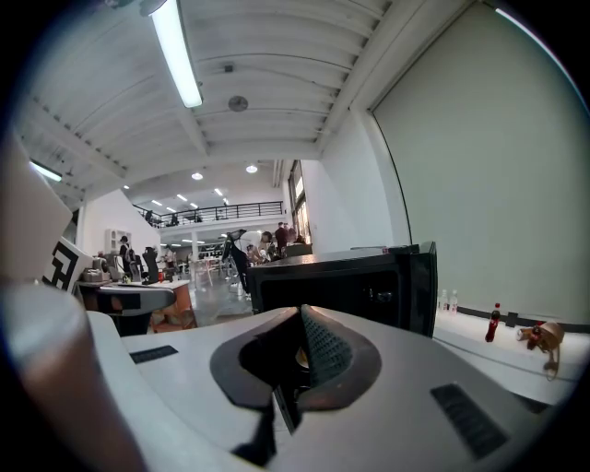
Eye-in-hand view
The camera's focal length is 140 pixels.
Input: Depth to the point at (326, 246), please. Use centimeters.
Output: 282.3 cm or so.
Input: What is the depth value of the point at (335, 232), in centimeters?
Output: It's 239.8 cm away.
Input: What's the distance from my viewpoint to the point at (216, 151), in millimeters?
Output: About 2041 mm.
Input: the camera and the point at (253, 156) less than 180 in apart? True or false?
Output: True
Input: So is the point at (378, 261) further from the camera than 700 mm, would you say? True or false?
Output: False
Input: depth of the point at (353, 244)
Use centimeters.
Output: It's roughly 188.0 cm from the lens.
